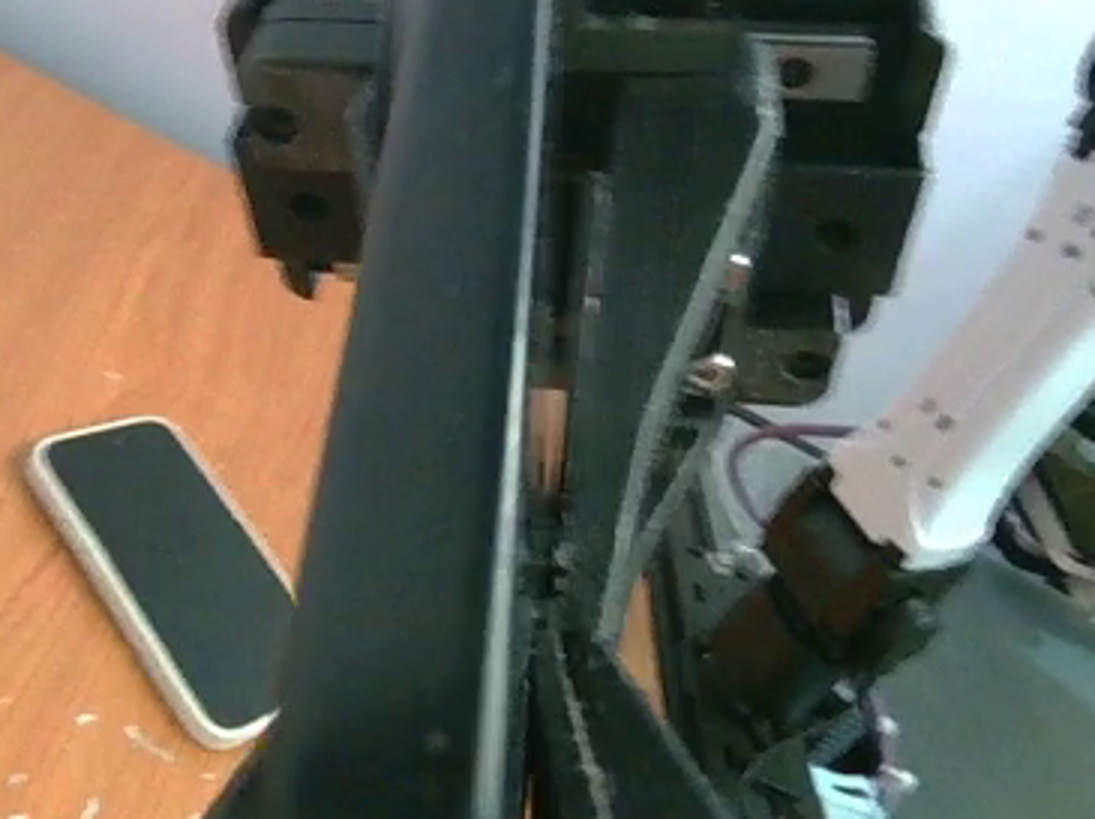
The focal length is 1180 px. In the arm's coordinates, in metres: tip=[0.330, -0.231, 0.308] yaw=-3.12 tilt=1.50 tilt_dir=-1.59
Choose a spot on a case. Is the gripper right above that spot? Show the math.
Case: at (178, 571)
Where the gripper would land: below the image
Offset right in the image: about 0.026 m
Offset up in the image: about 0.289 m
Image right, in the arm's axes = (cos(yaw), sin(yaw)) = (cos(-3.12), sin(-3.12)) = (-1.000, -0.022)
Image up, in the arm's axes = (-sin(yaw), cos(yaw)) = (0.022, -1.000)
Move = offset right * image right + offset up * image up = 0.026 * (-1.000, -0.022) + 0.289 * (0.022, -1.000) = (-0.020, -0.290) m
Target = tip + move = (0.330, -0.231) + (-0.020, -0.290) = (0.310, -0.521) m
Distance to move = sqrt((-0.020)^2 + (-0.290)^2) = 0.291 m
Lined up (within 0.02 m)? 0.291 >= 0.02, so no
